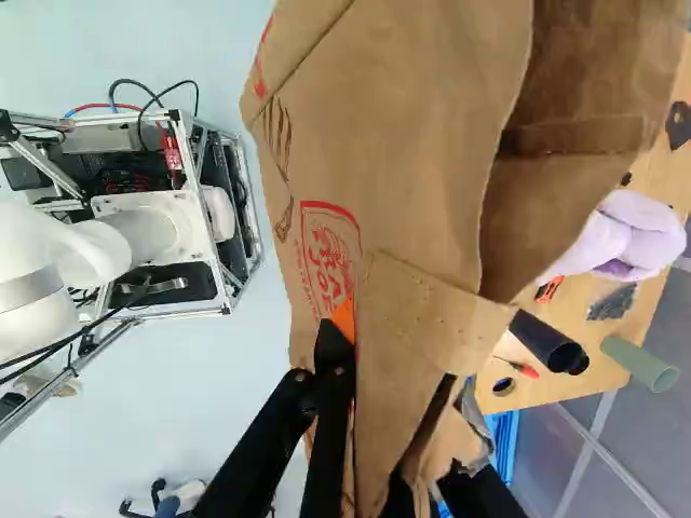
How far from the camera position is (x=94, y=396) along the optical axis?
1.443 metres

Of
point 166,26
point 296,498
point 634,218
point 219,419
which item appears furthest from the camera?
point 296,498

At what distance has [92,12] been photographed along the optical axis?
88.8 centimetres

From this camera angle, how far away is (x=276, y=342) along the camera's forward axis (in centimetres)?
148.1

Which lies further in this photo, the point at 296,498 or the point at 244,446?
the point at 296,498

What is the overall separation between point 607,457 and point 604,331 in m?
0.757

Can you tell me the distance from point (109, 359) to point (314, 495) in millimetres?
1894

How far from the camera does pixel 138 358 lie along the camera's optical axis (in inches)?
55.16

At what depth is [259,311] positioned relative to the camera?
1398 mm

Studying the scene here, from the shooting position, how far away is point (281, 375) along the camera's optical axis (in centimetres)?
156.2

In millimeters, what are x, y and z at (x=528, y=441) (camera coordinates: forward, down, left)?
(1570, 1057, -1064)

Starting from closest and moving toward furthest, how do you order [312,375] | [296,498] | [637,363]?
1. [312,375]
2. [637,363]
3. [296,498]

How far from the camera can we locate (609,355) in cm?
79.9

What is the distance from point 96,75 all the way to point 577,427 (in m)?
2.584

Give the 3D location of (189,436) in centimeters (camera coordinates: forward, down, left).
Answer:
(162.7, 105.8, 104.8)

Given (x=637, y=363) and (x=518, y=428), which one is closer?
(x=637, y=363)

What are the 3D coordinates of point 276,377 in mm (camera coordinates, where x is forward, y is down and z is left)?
(1562, 648, 470)

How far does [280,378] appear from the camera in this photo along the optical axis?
156.9 cm

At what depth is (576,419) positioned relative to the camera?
1.224 m

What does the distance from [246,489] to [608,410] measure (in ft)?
5.174

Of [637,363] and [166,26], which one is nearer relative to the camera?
[637,363]

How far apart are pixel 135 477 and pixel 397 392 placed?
8.404 ft

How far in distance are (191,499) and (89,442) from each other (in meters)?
0.739
